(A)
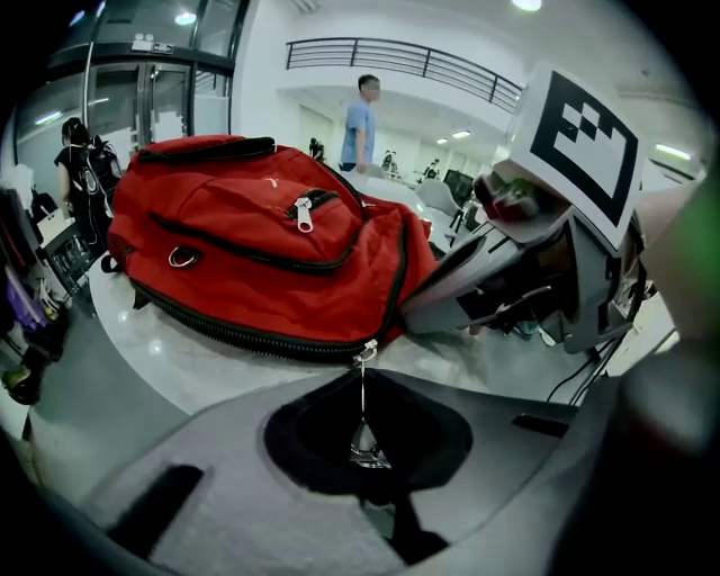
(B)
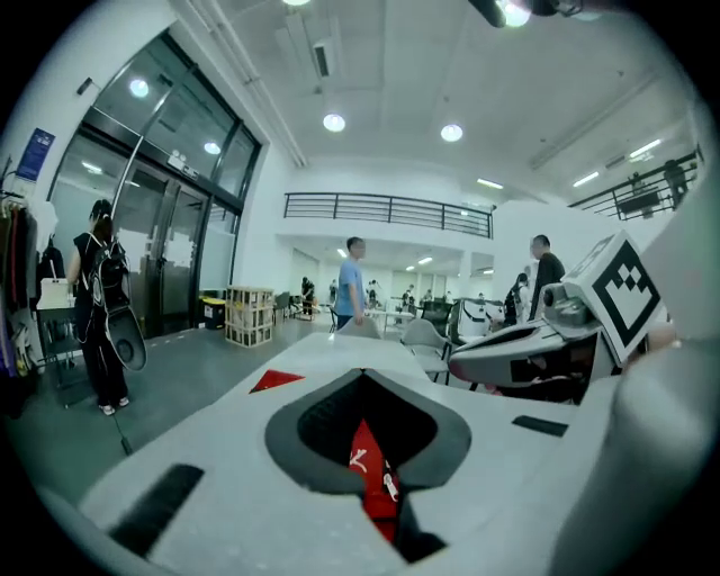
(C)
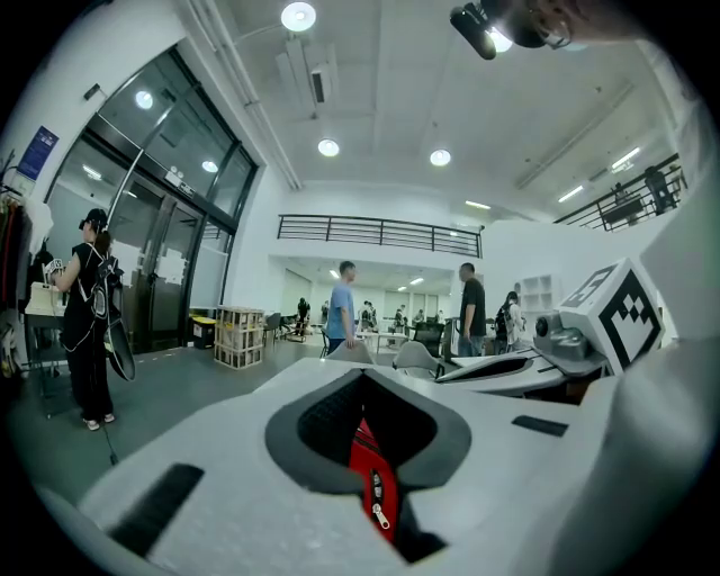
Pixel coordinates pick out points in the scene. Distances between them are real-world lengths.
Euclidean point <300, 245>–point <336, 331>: 3363 mm
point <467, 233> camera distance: 4577 mm
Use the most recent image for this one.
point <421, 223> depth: 4549 mm
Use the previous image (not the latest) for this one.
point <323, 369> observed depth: 646 mm
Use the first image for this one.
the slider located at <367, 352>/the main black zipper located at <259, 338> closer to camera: the main black zipper
